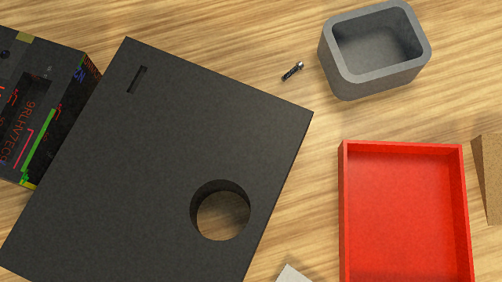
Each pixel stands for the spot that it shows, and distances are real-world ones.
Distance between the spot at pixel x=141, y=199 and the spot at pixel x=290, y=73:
0.175 m
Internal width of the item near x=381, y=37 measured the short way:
0.052 m
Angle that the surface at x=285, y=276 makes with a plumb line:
90 deg
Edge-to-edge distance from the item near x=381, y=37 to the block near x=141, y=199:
0.042 m
